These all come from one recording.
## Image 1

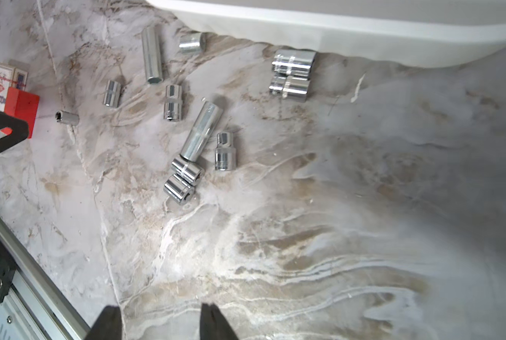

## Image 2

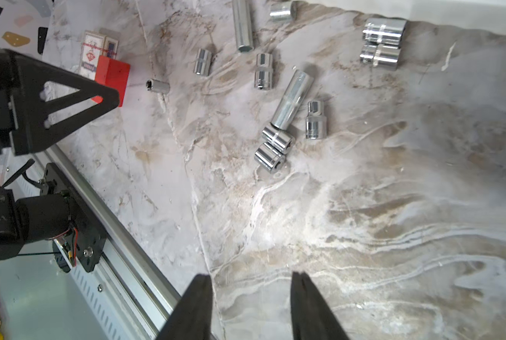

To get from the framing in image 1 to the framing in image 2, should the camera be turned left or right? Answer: left
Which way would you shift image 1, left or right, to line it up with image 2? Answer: right
